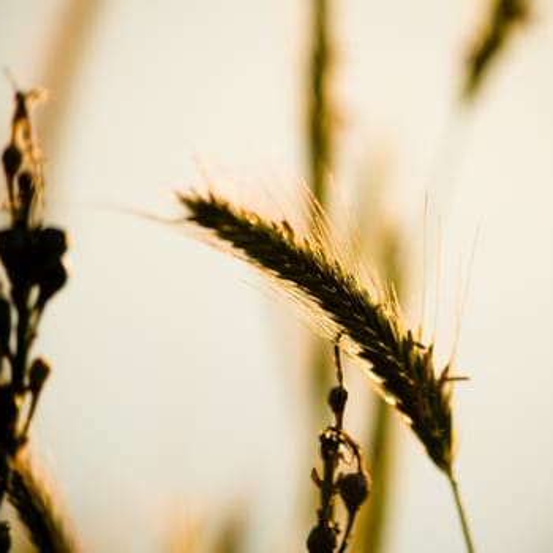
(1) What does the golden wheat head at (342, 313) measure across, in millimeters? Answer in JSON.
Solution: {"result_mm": 11}
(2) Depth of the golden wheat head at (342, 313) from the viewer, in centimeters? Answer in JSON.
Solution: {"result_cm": 28.7}
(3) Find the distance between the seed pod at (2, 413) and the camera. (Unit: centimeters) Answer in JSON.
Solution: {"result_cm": 24.1}
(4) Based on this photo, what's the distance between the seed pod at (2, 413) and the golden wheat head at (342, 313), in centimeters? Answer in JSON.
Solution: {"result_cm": 8.0}
